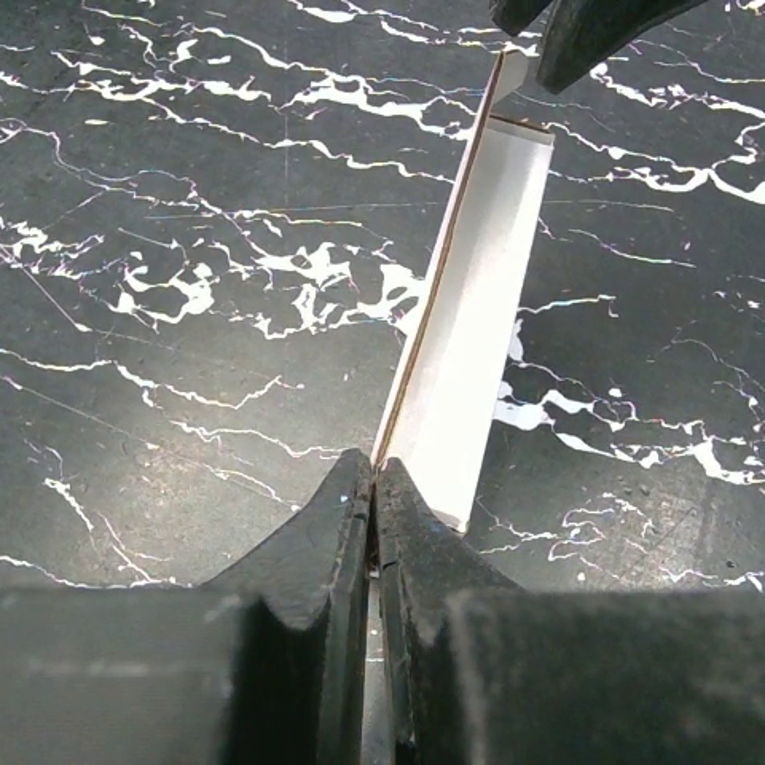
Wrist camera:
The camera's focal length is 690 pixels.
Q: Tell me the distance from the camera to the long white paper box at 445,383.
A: 0.175 meters
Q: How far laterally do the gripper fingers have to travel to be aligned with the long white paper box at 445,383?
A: Right by 0.018 meters
